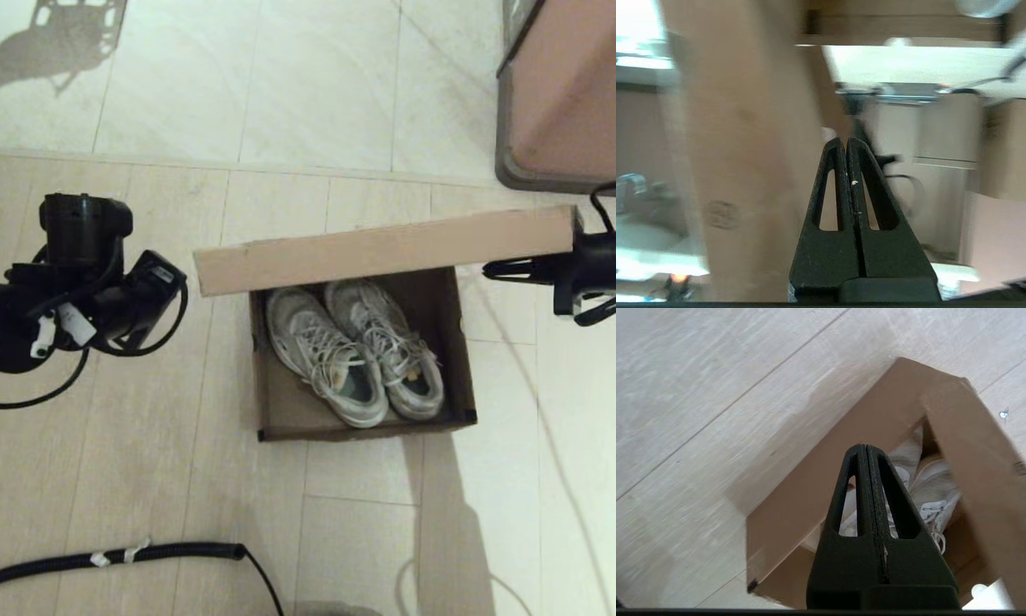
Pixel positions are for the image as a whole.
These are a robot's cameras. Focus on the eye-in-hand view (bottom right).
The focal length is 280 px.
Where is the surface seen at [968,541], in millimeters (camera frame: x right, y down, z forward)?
(227, 122, 408)

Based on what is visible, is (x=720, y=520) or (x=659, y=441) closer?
(x=659, y=441)

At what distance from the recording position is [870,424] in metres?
0.301

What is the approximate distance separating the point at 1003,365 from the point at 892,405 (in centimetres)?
18.7

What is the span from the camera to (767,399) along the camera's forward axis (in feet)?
1.114

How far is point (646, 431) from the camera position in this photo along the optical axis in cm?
32.6

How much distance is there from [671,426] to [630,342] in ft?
0.297

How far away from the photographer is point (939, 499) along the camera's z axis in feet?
1.166

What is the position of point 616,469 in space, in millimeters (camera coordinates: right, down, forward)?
(-239, 8, 337)

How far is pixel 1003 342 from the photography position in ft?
1.101

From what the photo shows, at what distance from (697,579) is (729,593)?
0.197 ft

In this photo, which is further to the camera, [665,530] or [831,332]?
[665,530]

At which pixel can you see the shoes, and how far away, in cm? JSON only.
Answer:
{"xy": [939, 488], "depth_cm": 34.7}

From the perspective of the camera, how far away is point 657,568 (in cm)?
40.9

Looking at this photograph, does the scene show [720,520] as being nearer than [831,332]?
No

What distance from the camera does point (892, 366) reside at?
1.107ft

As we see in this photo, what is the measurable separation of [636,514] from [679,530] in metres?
0.054

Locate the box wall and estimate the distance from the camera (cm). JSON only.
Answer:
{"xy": [807, 479], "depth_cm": 34.3}

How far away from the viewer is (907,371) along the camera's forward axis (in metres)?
0.310
